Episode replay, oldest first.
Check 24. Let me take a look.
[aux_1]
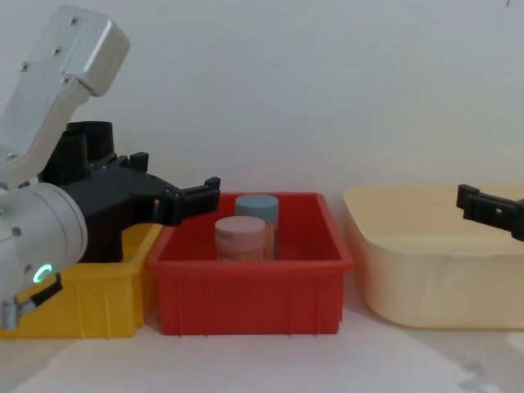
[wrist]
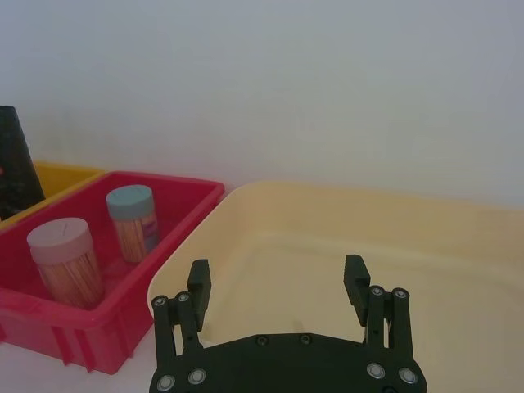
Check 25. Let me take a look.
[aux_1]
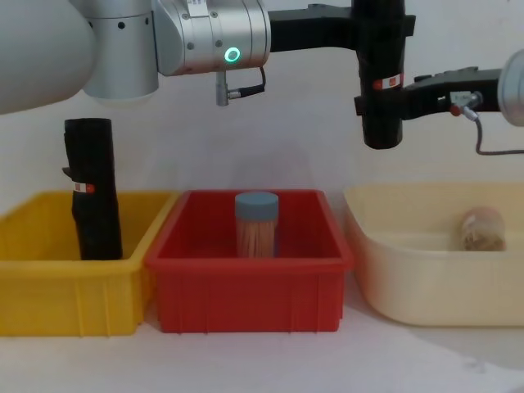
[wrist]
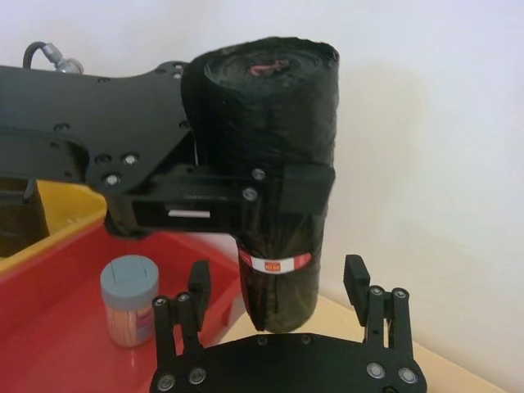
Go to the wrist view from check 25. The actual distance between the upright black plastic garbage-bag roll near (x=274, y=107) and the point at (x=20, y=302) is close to thirty-three centimetres.
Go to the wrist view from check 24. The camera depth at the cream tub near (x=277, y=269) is thirty-seven centimetres.
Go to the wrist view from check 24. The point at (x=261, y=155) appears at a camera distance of forty-one centimetres.
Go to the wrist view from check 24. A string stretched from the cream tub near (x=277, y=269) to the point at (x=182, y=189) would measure sixteen centimetres.
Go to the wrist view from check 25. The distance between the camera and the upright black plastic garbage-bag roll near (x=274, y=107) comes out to nine centimetres.
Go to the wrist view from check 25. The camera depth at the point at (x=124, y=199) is eleven centimetres.
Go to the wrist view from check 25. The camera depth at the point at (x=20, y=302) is twenty-nine centimetres.
